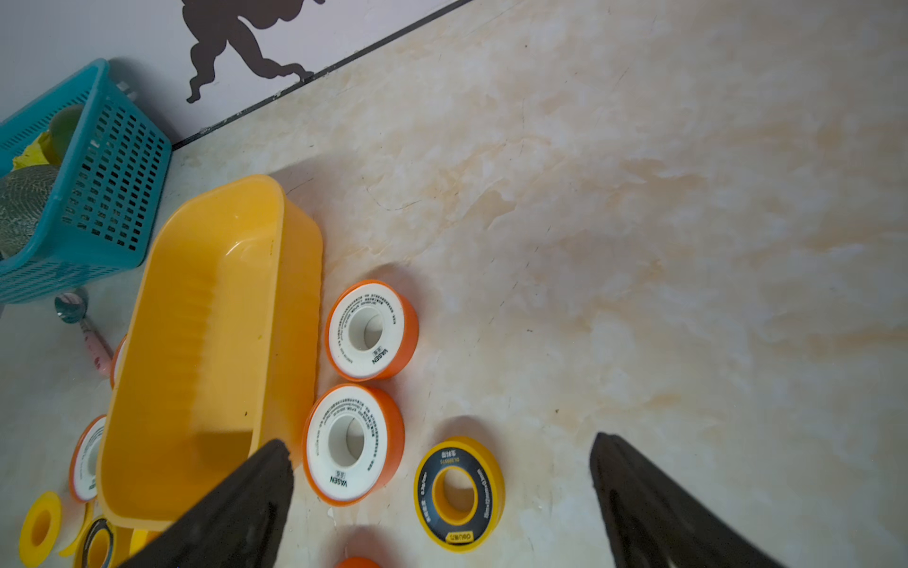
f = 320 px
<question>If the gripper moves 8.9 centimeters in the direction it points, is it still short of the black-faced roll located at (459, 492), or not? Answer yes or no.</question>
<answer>No</answer>
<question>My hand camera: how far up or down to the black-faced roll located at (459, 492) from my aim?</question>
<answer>Down 12.6 centimeters</answer>
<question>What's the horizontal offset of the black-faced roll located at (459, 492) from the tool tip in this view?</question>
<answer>Right 0.9 centimeters</answer>
